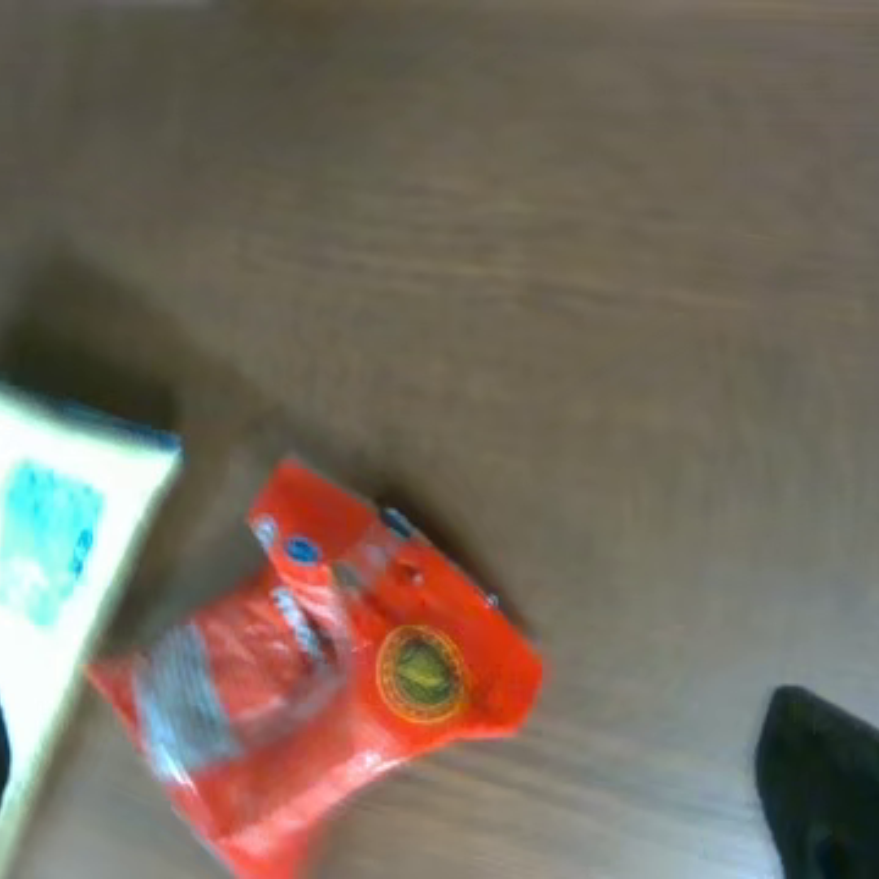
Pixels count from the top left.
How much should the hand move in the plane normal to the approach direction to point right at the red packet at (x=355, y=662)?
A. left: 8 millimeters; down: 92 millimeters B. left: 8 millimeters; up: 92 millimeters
A. left: 8 millimeters; down: 92 millimeters
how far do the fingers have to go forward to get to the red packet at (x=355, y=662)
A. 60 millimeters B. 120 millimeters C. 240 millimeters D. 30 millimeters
B. 120 millimeters
